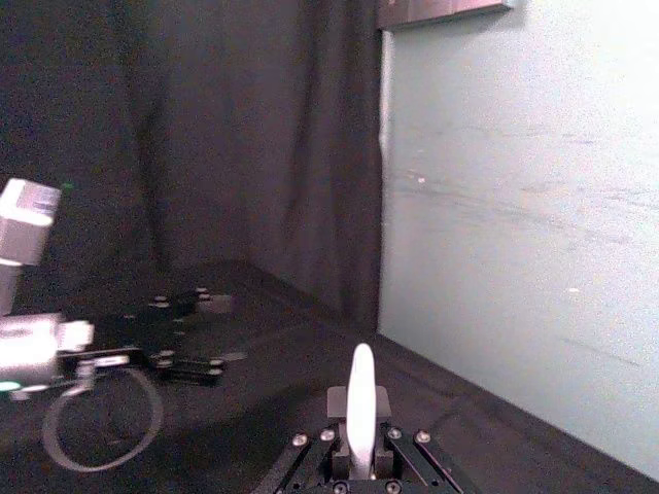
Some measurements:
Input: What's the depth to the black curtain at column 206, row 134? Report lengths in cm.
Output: 79.6cm.
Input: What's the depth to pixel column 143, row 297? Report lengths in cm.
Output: 73.0cm.
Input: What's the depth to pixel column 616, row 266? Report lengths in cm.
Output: 61.9cm.
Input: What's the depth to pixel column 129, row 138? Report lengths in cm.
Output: 72.7cm.
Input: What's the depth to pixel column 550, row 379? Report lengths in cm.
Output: 73.2cm.
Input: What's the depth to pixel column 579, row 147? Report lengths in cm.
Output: 62.5cm.
